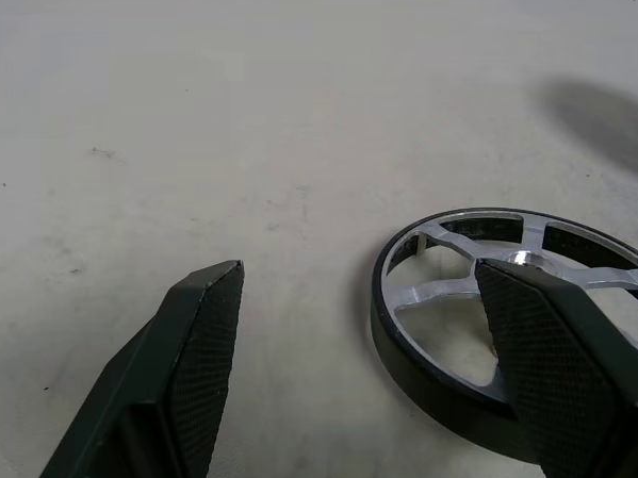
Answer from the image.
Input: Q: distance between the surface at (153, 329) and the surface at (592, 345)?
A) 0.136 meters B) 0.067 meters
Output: B
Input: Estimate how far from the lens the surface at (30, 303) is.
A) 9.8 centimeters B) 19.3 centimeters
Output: A
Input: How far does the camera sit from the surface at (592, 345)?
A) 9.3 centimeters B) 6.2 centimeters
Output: B
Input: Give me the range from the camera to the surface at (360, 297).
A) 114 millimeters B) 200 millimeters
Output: A
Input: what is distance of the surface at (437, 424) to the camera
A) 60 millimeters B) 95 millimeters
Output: B
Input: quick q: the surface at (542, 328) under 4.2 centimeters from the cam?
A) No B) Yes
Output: A
